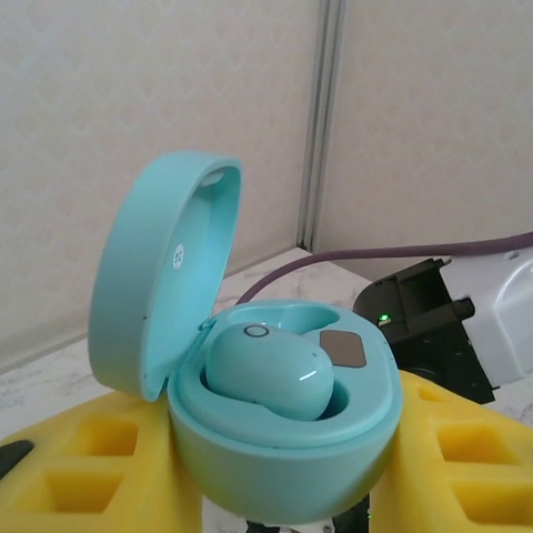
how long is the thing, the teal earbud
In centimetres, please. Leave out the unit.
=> 2.1
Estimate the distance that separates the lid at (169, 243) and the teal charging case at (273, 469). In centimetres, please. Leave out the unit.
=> 3.3
